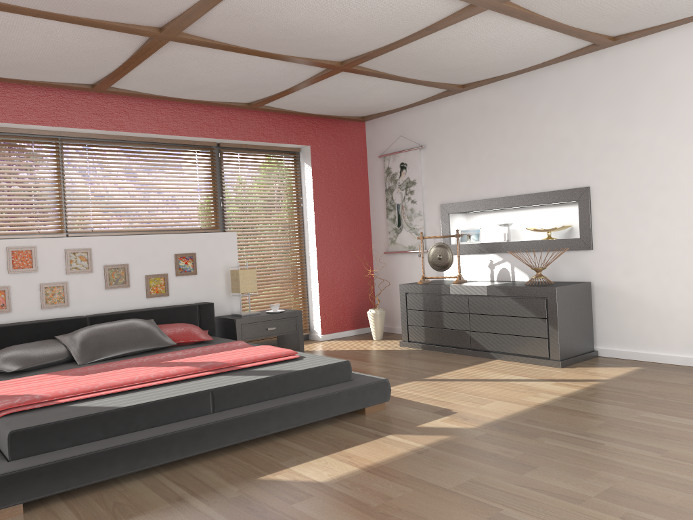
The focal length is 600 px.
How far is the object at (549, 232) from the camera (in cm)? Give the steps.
Edge pixels: (526, 229), (572, 225)
Actual span ≈ 40.8 cm
Apparent span = √((572 - 526)² + (229 - 225)²) = 46 px
Depth = focal length × actual span / apparent span = 600 × 40.8 / 46 = 532.2 cm
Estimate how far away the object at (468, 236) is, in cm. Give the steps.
Edge pixels: (459, 232), (480, 232)
Actual span ≈ 20.2 cm
Apparent span = 480 - 459 = 21 px
Depth = focal length × actual span / apparent span = 600 × 20.2 / 21 = 577.1 cm
